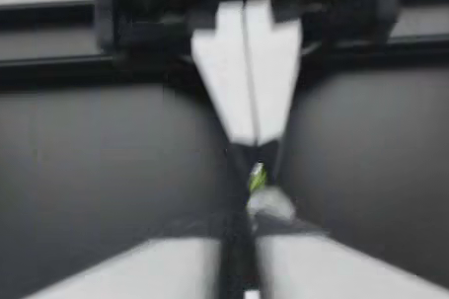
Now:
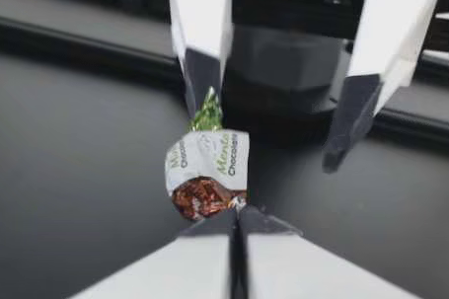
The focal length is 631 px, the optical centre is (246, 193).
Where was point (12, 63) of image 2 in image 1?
[17, 97]
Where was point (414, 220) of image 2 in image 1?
[404, 130]
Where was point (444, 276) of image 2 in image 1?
[439, 170]
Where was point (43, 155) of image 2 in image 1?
[65, 165]
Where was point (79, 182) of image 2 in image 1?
[101, 179]
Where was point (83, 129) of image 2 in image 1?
[92, 135]
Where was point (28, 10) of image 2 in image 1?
[17, 48]
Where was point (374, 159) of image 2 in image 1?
[357, 87]
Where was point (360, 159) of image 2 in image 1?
[344, 91]
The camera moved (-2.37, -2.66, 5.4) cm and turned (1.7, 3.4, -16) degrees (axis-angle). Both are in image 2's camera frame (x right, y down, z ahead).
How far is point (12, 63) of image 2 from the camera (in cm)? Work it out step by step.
Match in image 1: (17, 97)
Lens distortion: small
Without the rotation = (17, 97) rotated by (-1.7, -3.4, 16) degrees = (9, 48)
Parallax in y = 48 - 63 = -15 px
Pixels from centre = 48 - 193 = -145 px
Depth = (focal length · move down - pixels from centre · move ahead) / parallax = (631 · (-2.66) - (-145) · 5.4) / (-15) = (-1678.46 - (-783)) / (-15) = -895.46 / (-15) = 59.7 cm
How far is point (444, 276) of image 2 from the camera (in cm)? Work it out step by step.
Match in image 1: (439, 170)
Lens distortion: small
Without the rotation = (439, 170) rotated by (-1.7, -3.4, 16) degrees = (396, 237)
Parallax in x = 396 - 444 = -48 px
Pixels from centre = 396 - 246 = 150 px
Depth = (focal length · move right - pixels from centre · move ahead) / parallax = (631 · (-2.37) - 150 · 5.4) / (-48) = (-1495.47 - 810) / (-48) = -2305.47 / (-48) = 48.0 cm
